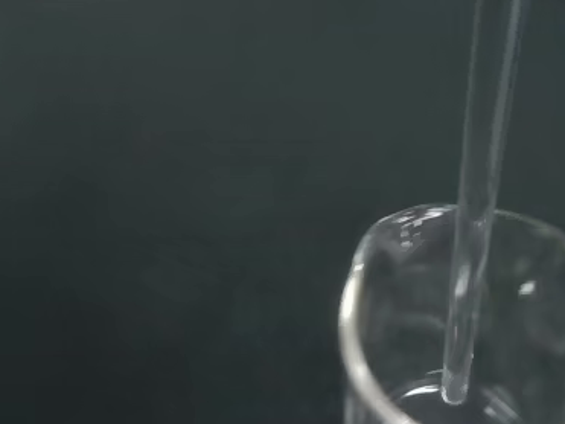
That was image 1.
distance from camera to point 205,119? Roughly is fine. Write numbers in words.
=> Forty centimetres
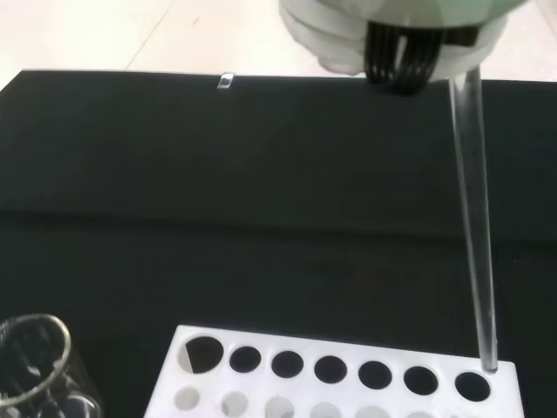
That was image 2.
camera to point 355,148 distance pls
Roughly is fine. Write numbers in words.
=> Sixty-eight centimetres
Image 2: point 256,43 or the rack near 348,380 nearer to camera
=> The rack near 348,380
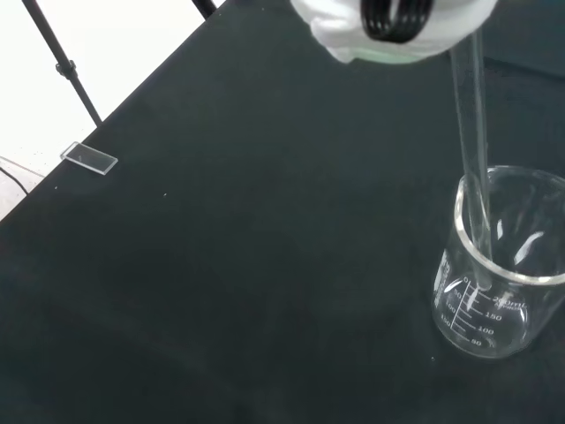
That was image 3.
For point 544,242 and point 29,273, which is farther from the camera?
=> Point 29,273
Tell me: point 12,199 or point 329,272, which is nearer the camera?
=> Point 329,272
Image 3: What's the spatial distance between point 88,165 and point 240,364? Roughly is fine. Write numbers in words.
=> Twenty-two centimetres
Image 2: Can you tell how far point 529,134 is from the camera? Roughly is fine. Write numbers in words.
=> Sixty-nine centimetres
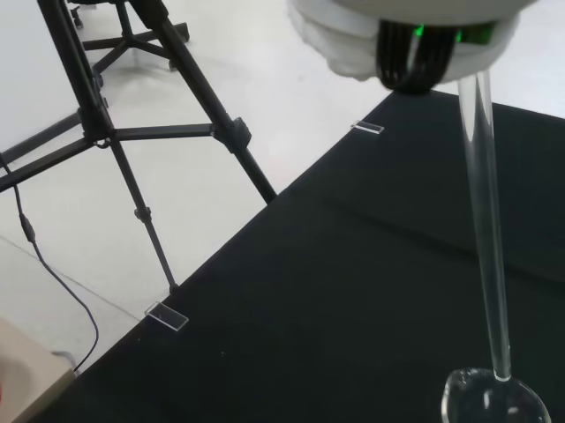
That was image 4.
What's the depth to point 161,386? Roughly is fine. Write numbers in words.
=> Fifty centimetres
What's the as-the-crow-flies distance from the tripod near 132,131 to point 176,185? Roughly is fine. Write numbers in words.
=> One hundred thirty-two centimetres
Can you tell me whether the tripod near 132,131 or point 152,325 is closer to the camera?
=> Point 152,325
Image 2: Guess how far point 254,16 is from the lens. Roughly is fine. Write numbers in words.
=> One hundred two centimetres
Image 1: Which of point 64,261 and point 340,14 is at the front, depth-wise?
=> Point 64,261
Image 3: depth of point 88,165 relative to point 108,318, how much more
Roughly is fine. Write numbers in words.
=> Eight centimetres
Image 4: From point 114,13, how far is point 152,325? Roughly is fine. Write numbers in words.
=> Three hundred twenty-four centimetres
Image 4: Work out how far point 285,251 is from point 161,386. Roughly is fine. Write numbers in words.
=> Twenty-one centimetres
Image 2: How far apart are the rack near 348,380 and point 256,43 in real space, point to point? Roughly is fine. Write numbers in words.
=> Seventy-one centimetres
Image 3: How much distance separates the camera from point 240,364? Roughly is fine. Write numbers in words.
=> Thirty-three centimetres
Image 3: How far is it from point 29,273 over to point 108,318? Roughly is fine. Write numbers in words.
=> Seven centimetres
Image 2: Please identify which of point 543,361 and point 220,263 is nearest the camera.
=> Point 543,361
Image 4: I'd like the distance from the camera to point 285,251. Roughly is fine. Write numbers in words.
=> Sixty-two centimetres
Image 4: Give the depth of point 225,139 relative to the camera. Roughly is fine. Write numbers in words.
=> Sixty-eight centimetres
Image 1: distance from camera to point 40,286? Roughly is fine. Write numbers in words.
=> Thirty-six centimetres
